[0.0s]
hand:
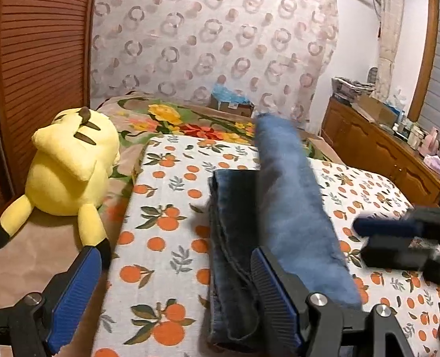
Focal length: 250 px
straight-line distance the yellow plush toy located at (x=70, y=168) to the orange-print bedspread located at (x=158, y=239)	34.7 cm.
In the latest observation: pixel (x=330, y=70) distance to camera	208.3 cm.
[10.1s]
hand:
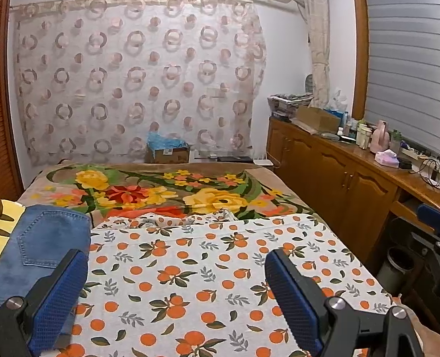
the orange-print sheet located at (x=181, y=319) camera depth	30.1 cm.
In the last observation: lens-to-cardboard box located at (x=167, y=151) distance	195.4 cm.
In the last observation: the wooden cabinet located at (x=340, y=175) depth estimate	155.8 cm.
